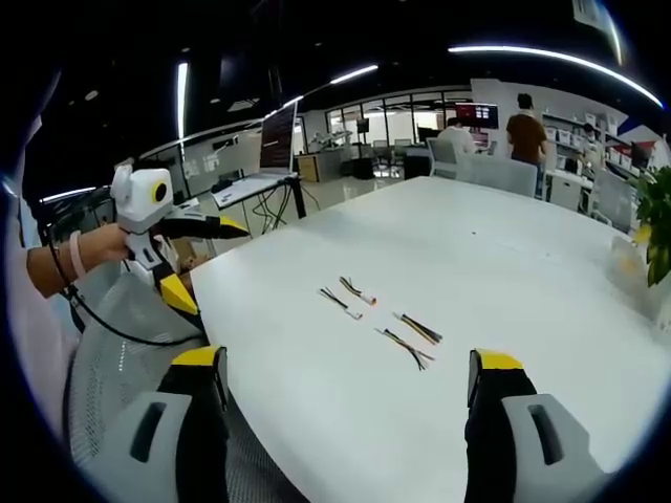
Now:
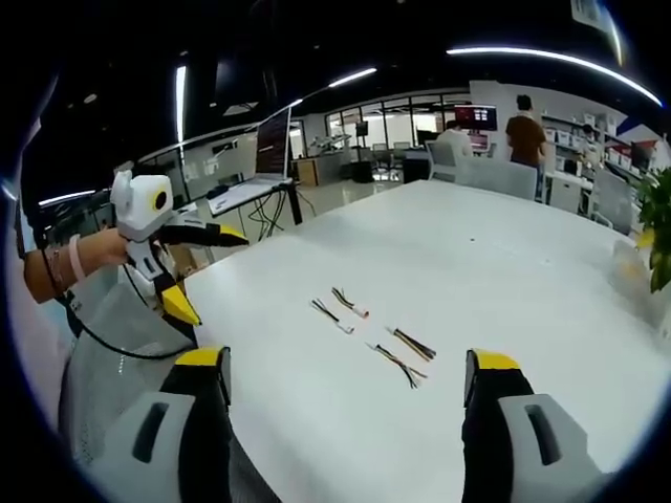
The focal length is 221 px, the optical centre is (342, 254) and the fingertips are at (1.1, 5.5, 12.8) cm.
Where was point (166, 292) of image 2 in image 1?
[164, 281]
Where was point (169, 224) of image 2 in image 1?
[169, 217]
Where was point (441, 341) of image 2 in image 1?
[447, 328]
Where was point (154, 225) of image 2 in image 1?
[154, 218]
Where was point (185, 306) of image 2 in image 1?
[184, 296]
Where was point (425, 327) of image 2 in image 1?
[430, 313]
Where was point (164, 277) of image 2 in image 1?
[163, 266]
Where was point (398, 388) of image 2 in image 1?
[405, 372]
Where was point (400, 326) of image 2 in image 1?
[407, 312]
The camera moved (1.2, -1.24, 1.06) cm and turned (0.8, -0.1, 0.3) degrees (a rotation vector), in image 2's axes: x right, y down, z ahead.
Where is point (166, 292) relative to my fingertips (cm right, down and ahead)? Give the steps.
Same point in image 1: (164, 281)
Lens distortion: too large to triangulate
Depth by eye ~ 16.0 cm
Right of the camera ~ -16.9 cm
Down from the camera ~ 3.7 cm
From the fingertips = (right, down, depth) - fingertips = (-16.9, 3.7, 16.0) - (1.1, 5.5, 12.8) = (-18.0, -1.8, 3.2) cm
Is that point where the fingertips would close? no
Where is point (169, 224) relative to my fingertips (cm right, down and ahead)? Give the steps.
Same point in image 1: (169, 217)
Lens distortion: too large to triangulate
Depth by eye ~ 21.6 cm
Right of the camera ~ -22.1 cm
Down from the camera ~ -3.8 cm
From the fingertips = (right, down, depth) - fingertips = (-22.1, -3.8, 21.6) - (1.1, 5.5, 12.8) = (-23.2, -9.3, 8.8) cm
Is that point where the fingertips would close? no
